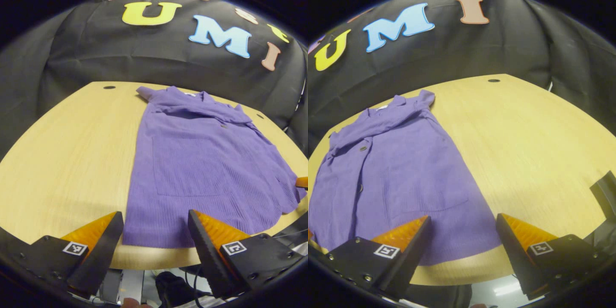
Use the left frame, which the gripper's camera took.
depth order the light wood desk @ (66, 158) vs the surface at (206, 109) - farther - The surface at (206, 109).
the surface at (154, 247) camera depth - 13.1 cm.
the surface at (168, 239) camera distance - 14.0 cm.
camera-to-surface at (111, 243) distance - 9.5 cm.
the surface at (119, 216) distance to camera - 13.5 cm.
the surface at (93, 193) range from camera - 18.0 cm.
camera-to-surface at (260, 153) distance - 31.2 cm.
